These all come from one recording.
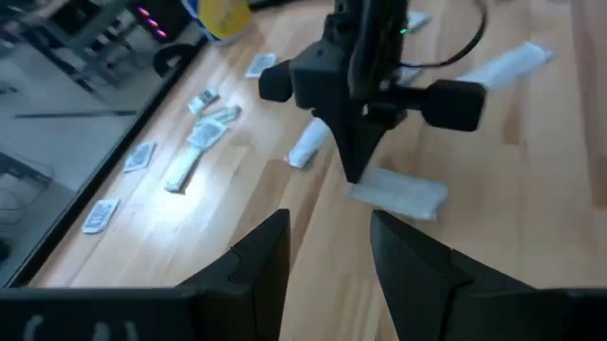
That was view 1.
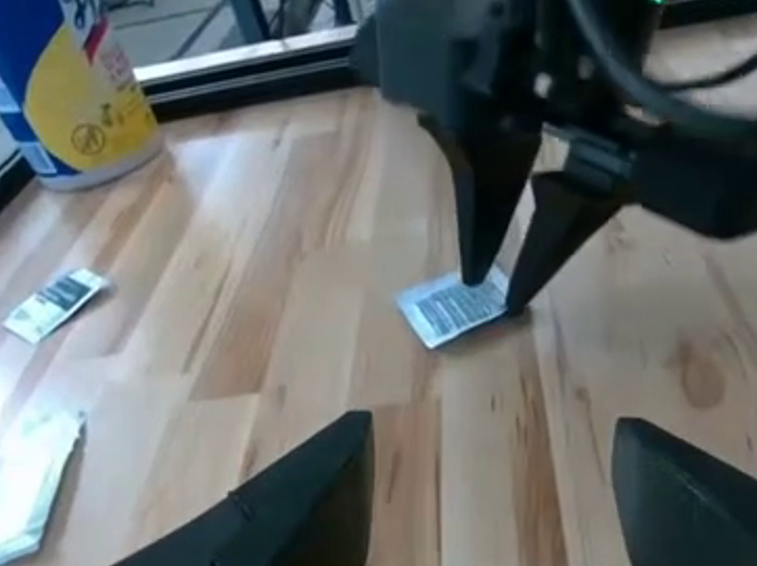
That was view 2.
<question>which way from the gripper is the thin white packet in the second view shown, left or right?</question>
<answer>left</answer>
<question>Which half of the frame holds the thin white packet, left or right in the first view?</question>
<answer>right</answer>
